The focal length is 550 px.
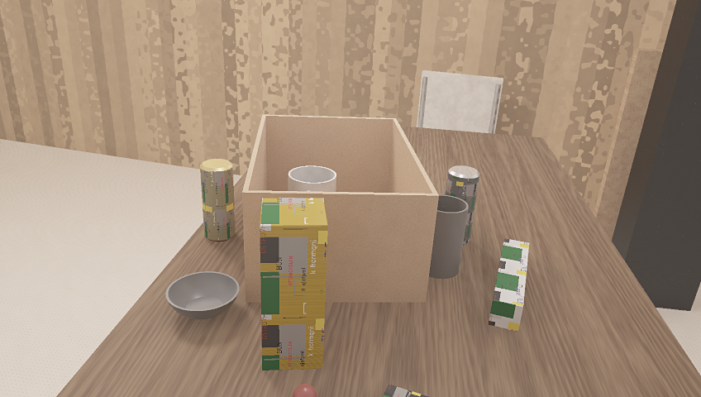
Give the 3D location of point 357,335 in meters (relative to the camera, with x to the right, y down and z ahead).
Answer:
(0.009, 0.181, 0.730)

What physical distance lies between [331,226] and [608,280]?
1.553 feet

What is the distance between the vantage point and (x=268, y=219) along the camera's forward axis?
0.595 m

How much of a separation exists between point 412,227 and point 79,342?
5.915 ft

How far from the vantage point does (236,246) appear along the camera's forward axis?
933mm

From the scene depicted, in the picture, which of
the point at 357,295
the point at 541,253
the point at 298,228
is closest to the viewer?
the point at 298,228

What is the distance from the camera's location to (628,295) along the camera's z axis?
2.797 ft

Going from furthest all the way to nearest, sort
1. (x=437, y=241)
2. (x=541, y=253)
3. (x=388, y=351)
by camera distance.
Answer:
(x=541, y=253) → (x=437, y=241) → (x=388, y=351)

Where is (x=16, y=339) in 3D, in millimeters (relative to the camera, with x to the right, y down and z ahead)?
(-1259, 532, 2086)

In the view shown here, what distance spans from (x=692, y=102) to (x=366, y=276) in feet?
6.347

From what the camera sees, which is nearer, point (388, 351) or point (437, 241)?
point (388, 351)

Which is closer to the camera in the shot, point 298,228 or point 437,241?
point 298,228

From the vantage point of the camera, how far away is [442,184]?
4.069ft

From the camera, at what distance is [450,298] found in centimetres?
82.1

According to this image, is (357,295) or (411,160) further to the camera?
(411,160)

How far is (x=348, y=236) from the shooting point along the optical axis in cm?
75.5

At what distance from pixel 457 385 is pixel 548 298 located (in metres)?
0.259

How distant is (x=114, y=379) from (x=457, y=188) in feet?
1.911

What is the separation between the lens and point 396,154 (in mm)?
1036

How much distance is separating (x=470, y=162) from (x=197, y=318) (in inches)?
34.07

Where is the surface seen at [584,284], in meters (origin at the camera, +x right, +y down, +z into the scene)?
(0.371, 0.137, 0.875)

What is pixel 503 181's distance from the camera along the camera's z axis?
1.273 m

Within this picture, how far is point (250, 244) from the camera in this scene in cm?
74.8
